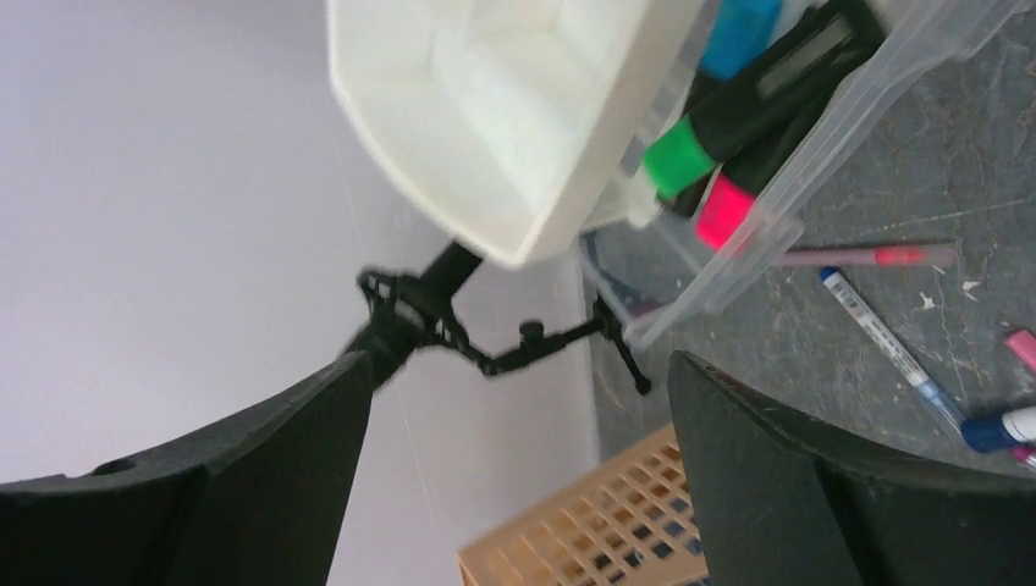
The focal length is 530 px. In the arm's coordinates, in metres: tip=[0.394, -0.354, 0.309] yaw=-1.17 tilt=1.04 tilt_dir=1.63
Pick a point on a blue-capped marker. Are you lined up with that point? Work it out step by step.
Blue-capped marker: at (940, 403)
Spot straight below the gripper: (989, 166)
Offset right in the image: about 0.036 m (measured in the arm's xy plane; from this camera angle, the point appears left of the landing spot)
Offset up in the image: about -0.142 m
Image right, in the arm's axes = (cos(yaw), sin(yaw)) = (cos(-1.17), sin(-1.17)) = (0.390, -0.921)
Image up, in the arm's axes = (-sin(yaw), cos(yaw)) = (0.921, 0.390)
Move = offset right * image right + offset up * image up = 0.036 * (0.390, -0.921) + (-0.142) * (0.921, 0.390) = (-0.117, -0.089) m
Goal = tip + move = (0.394, -0.354) + (-0.117, -0.089) = (0.277, -0.443) m
Length of the move = sqrt((-0.117)^2 + (-0.089)^2) = 0.147 m
Lined up (within 0.02 m)? 0.147 >= 0.02, so no
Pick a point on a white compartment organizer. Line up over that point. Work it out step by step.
White compartment organizer: at (436, 70)
Spot straight below the gripper: (989, 166)
Offset right in the image: about -0.223 m
Offset up in the image: about 0.035 m
Image right, in the arm's axes = (cos(yaw), sin(yaw)) = (cos(-1.17), sin(-1.17)) = (0.390, -0.921)
Image up, in the arm's axes = (-sin(yaw), cos(yaw)) = (0.921, 0.390)
Move = offset right * image right + offset up * image up = -0.223 * (0.390, -0.921) + 0.035 * (0.921, 0.390) = (-0.055, 0.219) m
Goal = tip + move = (0.394, -0.354) + (-0.055, 0.219) = (0.339, -0.135) m
Length of the move = sqrt((-0.055)^2 + 0.219^2) = 0.226 m
Already lined up (within 0.02 m)? 0.226 >= 0.02, so no
